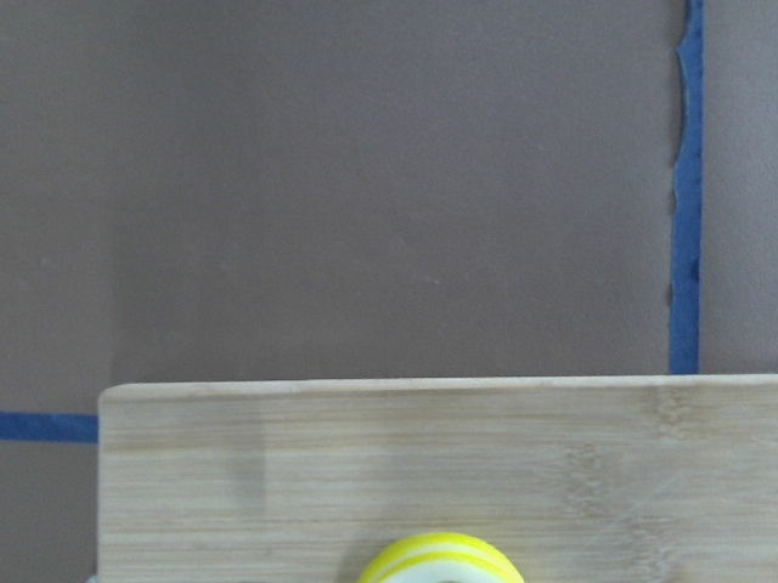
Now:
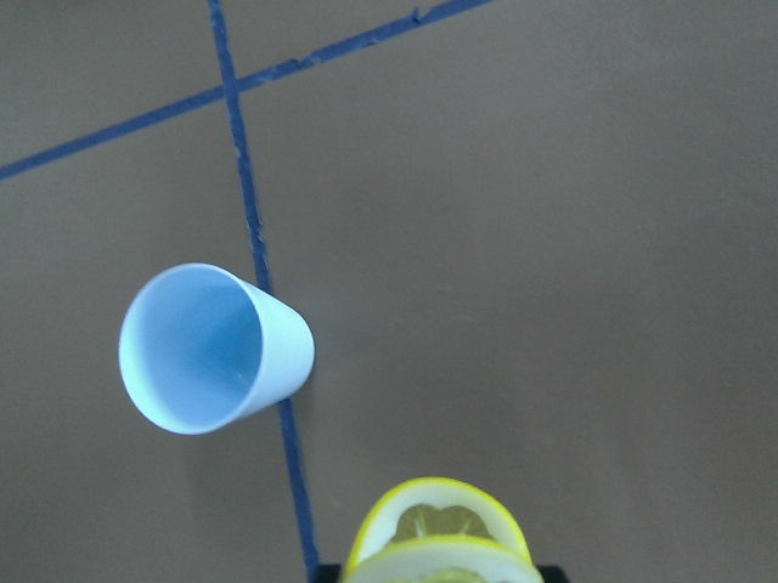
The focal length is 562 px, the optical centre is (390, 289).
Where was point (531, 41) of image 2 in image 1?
out of view
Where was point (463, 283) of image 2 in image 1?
out of view
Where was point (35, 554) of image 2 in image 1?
out of view
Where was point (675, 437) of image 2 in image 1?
[156, 66]
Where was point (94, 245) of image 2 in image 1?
out of view
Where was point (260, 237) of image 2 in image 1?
out of view
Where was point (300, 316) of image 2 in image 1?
out of view
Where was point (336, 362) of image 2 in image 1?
out of view
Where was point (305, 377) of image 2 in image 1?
out of view
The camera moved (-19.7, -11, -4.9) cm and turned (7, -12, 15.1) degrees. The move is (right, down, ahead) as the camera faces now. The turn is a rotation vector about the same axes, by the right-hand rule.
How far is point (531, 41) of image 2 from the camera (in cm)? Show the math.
Same point in image 1: out of view, so can't triangulate
Depth ~ 32.3 cm
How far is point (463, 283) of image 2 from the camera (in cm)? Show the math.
Same point in image 1: out of view, so can't triangulate
Depth ~ 31.5 cm
